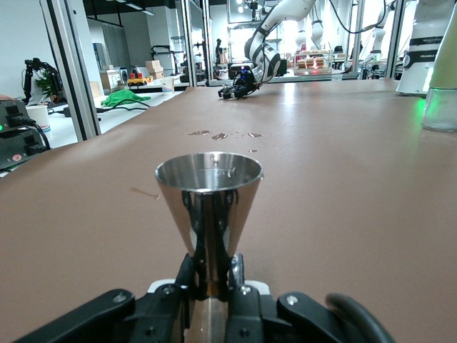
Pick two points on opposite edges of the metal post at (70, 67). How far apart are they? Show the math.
True size ≈ 5.3 cm
Opposite edges: (58, 71), (84, 64)
Size in the image = √((84 - 58)² + (71 - 64)²) = 27 px
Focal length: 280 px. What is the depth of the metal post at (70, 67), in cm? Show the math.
Depth = focal length · true size / size in the image = 280 · 5.3 / 27 = 55.0 cm
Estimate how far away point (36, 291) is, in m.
0.22
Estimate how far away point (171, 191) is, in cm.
11.0
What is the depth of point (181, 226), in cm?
12.0
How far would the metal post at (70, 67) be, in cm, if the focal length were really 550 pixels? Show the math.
Depth = focal length · true size / size in the image = 550 · 5.3 / 27 = 108.0 cm
